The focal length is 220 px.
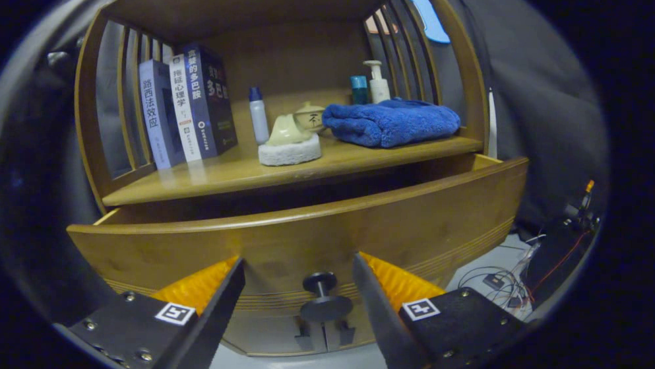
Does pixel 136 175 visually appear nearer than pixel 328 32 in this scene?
Yes

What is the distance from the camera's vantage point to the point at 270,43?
0.427 meters

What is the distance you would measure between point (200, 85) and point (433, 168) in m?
0.457

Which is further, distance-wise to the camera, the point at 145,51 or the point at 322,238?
the point at 145,51

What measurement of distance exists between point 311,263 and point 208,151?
32.0 centimetres

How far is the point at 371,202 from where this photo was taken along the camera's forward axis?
14.7 cm

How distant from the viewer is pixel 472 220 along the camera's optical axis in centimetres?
17.6

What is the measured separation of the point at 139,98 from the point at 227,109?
216 mm

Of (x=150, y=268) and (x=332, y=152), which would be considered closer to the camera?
(x=150, y=268)

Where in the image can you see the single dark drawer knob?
(320,288)

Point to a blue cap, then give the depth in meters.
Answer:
(256,94), 0.392 meters

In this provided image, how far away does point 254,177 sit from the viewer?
204 mm

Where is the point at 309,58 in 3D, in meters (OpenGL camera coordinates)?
(-0.035, 0.372, -0.467)

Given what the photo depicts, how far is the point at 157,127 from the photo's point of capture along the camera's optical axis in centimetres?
28.5

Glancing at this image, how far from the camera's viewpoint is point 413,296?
9.0 centimetres

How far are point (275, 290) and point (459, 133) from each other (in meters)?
0.346

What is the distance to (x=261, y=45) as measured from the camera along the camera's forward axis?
1.395 feet

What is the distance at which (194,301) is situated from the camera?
7.5cm

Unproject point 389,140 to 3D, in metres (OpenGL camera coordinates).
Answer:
(0.074, 0.058, -0.243)
